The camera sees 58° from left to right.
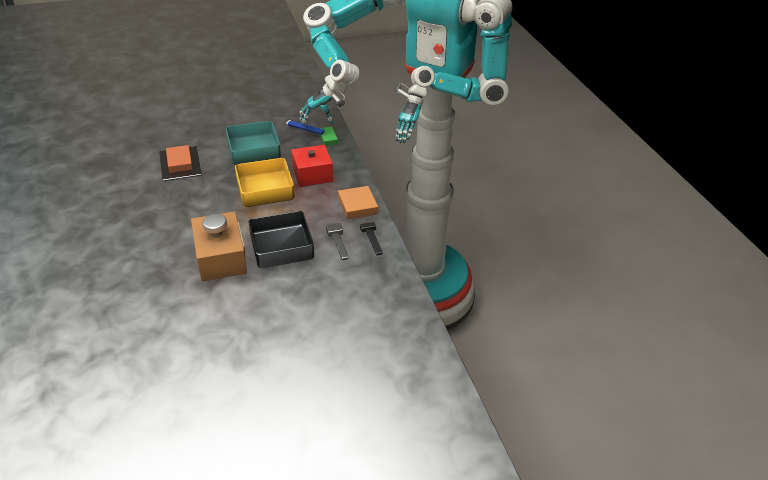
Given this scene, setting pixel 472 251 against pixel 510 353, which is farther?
pixel 472 251

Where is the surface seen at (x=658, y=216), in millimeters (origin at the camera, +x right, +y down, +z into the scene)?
(1239, -106, 3108)

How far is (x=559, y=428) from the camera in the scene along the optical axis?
224.9 centimetres

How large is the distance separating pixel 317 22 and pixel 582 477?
5.127 feet

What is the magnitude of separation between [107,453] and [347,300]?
54.6 cm

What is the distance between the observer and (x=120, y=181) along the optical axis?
1776mm

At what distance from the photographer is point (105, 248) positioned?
1580 millimetres

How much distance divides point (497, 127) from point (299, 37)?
4.957 ft

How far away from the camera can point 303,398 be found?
4.198 ft

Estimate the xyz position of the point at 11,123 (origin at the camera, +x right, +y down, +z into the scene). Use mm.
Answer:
(-1068, -334, 1974)

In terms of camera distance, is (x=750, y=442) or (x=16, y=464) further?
(x=750, y=442)

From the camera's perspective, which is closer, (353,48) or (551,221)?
(551,221)

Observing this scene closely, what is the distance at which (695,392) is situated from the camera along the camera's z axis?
2372mm

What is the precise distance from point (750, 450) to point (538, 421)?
67.1 centimetres

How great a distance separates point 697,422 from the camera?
89.74 inches

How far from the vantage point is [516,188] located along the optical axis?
3244 mm

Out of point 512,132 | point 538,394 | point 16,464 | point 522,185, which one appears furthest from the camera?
point 512,132

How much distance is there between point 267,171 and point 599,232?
174.2 centimetres

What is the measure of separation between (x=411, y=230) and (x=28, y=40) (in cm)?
147.7

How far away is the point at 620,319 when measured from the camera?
2.623 meters

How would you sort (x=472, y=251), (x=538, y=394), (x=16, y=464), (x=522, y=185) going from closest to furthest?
(x=16, y=464)
(x=538, y=394)
(x=472, y=251)
(x=522, y=185)

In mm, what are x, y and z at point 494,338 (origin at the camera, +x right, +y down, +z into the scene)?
(407, 363, 2536)

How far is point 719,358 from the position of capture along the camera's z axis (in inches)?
97.99
